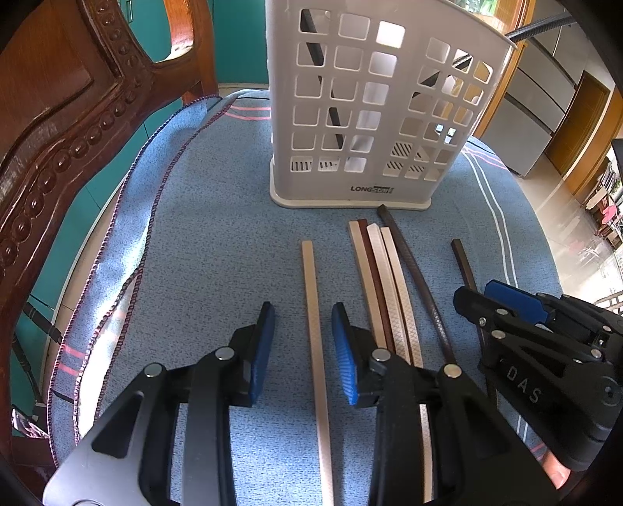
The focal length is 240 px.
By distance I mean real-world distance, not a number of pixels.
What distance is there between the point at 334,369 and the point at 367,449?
5.1 centimetres

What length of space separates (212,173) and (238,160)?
0.03m

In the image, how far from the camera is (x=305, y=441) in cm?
9.2

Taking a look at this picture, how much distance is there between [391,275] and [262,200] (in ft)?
0.33

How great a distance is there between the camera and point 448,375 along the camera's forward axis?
0.06 m

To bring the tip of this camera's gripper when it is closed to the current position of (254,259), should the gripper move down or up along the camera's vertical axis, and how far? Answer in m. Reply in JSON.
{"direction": "up", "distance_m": 0.030}

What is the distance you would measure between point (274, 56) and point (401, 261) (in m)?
0.14

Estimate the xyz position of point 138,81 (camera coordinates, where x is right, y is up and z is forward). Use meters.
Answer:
(-0.113, 0.118, 0.105)

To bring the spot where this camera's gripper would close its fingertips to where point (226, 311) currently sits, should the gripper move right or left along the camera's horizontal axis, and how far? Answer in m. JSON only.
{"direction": "left", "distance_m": 0.040}

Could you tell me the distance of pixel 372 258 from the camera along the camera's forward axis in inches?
5.82

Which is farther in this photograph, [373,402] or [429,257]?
[429,257]

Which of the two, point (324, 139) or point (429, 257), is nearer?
point (324, 139)

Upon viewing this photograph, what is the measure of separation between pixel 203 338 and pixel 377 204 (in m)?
0.15

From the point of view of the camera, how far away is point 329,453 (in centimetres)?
8.8

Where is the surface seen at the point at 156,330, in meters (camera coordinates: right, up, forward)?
(-0.079, -0.043, 0.109)

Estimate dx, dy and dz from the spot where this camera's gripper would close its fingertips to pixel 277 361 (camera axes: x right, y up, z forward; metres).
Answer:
(-0.012, -0.021, -0.017)

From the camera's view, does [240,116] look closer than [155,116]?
Yes

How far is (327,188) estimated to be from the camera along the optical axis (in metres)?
0.16

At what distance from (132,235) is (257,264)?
0.10 metres

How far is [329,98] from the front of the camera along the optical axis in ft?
0.34

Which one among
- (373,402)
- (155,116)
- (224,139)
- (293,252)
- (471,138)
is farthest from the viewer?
(155,116)

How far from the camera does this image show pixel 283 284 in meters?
0.14

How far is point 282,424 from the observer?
3.79 inches

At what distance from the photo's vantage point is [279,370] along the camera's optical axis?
0.364 feet

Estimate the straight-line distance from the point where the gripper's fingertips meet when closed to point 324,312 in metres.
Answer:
0.01

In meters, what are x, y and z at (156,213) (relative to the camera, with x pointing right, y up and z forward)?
(-0.097, 0.026, 0.139)

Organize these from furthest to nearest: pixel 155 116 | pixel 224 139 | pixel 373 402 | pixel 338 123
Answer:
pixel 155 116
pixel 224 139
pixel 338 123
pixel 373 402
